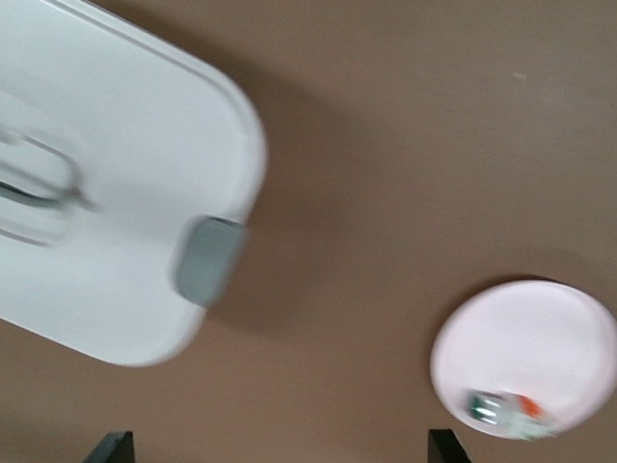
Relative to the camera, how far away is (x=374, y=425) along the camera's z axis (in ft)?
1.83

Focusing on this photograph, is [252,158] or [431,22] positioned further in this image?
[431,22]

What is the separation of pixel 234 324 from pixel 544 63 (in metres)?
0.39

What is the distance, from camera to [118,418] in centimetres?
58.6

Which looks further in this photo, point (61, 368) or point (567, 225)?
point (61, 368)

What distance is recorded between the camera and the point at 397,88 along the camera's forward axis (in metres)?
0.46

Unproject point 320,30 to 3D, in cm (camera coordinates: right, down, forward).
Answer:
(1.1, -17.8, 44.9)

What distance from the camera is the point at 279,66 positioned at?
460 mm

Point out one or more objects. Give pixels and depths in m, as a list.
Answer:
- pink plate (528, 356): 0.516 m

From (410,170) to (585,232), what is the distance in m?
0.18

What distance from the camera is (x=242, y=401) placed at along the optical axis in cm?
56.5

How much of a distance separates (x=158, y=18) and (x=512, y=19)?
0.31m

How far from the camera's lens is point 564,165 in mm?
464

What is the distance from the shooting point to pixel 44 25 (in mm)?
315

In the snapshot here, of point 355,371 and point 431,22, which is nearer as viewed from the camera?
point 431,22

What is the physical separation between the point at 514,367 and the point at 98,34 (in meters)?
0.49

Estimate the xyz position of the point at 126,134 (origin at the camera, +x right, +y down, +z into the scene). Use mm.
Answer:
(-120, -64, 331)

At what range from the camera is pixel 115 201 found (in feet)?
1.13
